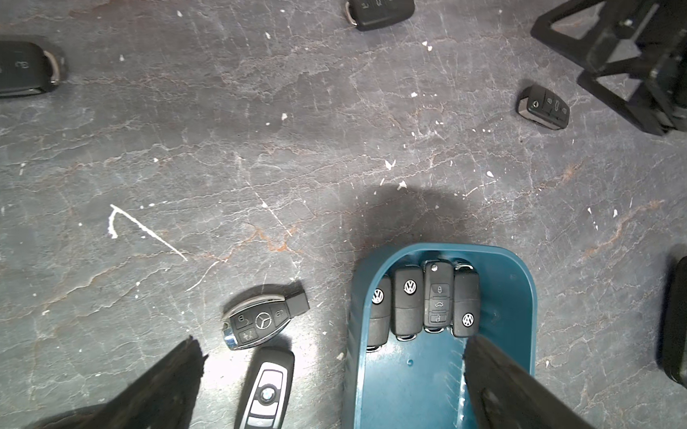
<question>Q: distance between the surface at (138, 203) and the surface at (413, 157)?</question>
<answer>25 centimetres</answer>
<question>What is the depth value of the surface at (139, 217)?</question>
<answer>21 centimetres</answer>
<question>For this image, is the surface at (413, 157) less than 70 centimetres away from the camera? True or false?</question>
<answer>True</answer>
